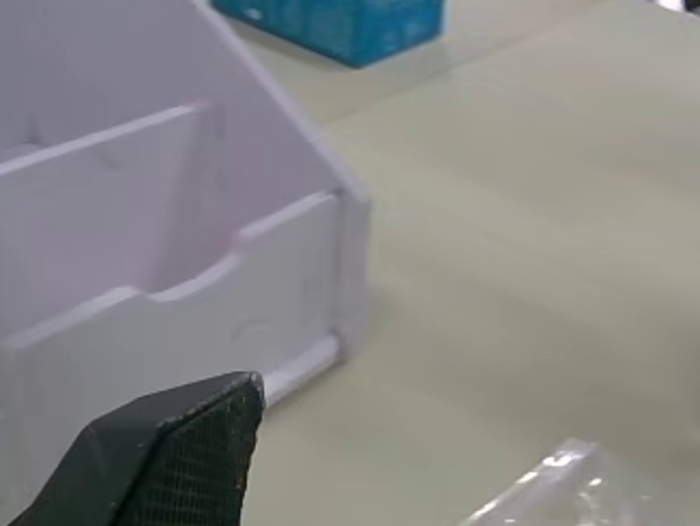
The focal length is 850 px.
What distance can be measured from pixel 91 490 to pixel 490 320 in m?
0.254

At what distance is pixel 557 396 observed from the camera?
0.280 meters

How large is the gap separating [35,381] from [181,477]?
0.133 meters

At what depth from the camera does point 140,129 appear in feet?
0.799

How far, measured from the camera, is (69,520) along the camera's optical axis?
66mm

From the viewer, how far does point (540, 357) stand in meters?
0.296

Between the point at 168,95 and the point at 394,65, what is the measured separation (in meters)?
0.255

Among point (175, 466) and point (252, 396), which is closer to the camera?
point (175, 466)

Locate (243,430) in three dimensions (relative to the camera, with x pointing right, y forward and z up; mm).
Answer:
(-12, 95, -18)

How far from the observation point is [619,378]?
0.288 m

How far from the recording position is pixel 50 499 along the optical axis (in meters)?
0.069

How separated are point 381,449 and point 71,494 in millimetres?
196

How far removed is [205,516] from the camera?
81 mm

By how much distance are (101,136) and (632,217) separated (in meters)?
0.240

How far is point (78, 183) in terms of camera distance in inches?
9.00

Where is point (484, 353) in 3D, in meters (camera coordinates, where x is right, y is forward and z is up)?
(0.047, 0.297, -0.032)

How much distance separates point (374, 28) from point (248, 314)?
294 mm

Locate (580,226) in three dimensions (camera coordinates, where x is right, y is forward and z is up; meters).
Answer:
(0.102, 0.369, 0.017)

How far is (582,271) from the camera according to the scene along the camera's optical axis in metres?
0.340
